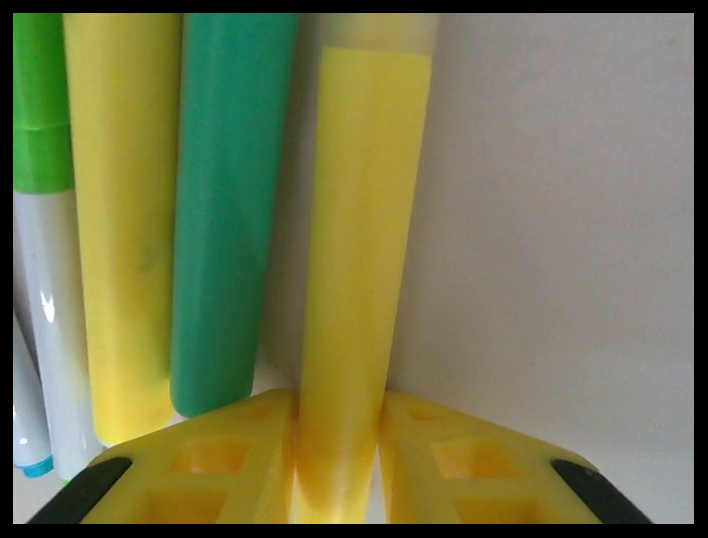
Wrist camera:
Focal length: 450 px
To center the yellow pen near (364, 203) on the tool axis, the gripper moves 0.003m right and 0.049m up.
